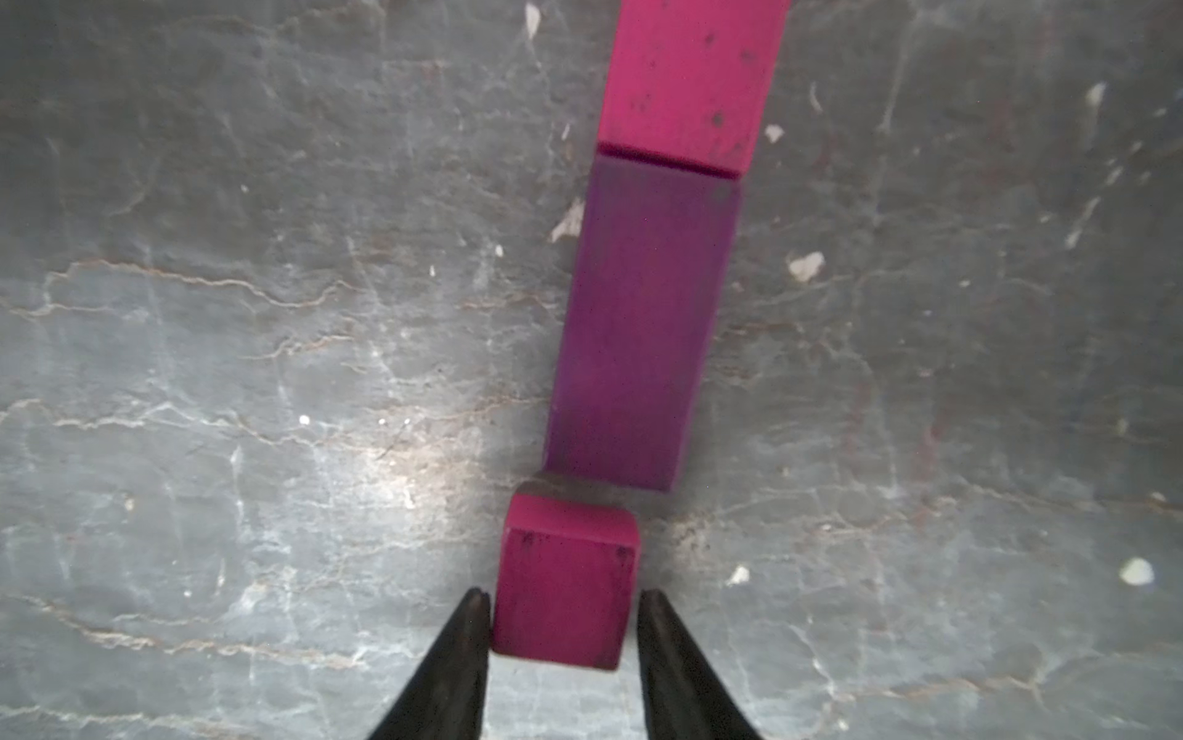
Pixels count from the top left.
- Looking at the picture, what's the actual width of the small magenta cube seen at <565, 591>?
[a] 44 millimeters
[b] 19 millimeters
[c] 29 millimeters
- [c]
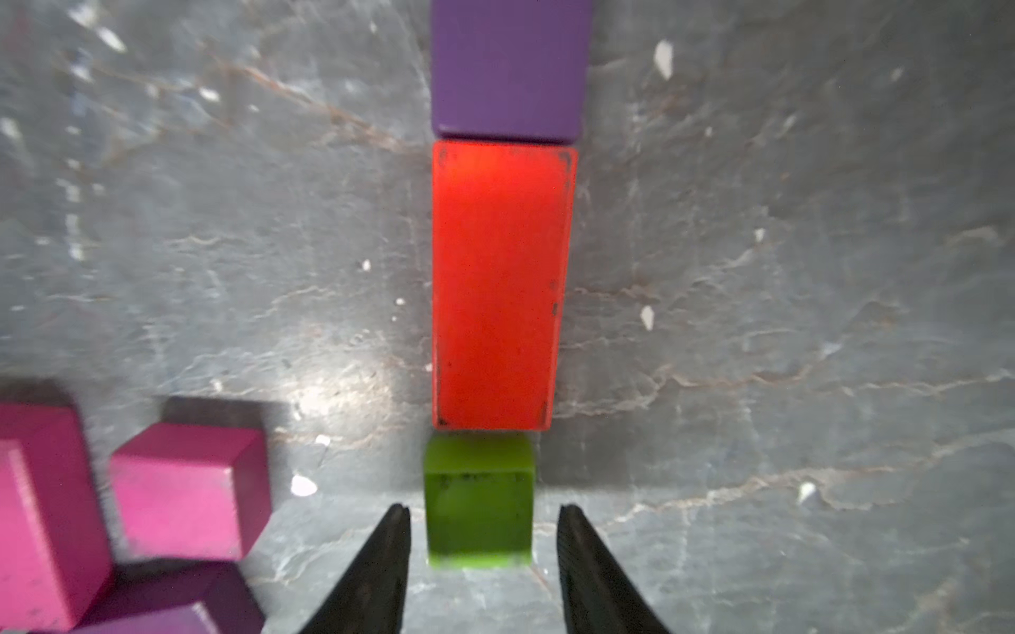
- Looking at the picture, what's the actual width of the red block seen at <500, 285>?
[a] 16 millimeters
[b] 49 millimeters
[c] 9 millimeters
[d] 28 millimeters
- [d]
